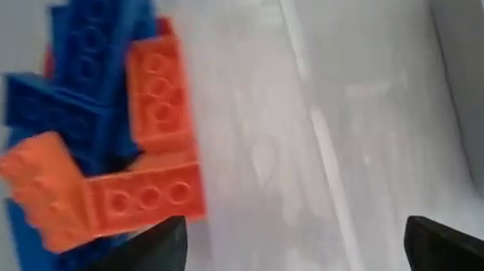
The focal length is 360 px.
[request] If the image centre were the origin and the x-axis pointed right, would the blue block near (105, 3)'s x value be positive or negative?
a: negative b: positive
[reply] a: negative
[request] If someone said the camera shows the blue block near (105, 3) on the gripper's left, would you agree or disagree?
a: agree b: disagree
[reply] a: agree
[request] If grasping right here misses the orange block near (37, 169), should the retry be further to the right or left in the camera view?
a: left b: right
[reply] a: left
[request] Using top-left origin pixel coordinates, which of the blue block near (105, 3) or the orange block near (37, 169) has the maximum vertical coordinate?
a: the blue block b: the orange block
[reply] b: the orange block
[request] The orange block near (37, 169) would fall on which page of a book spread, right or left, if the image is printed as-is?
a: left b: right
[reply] a: left
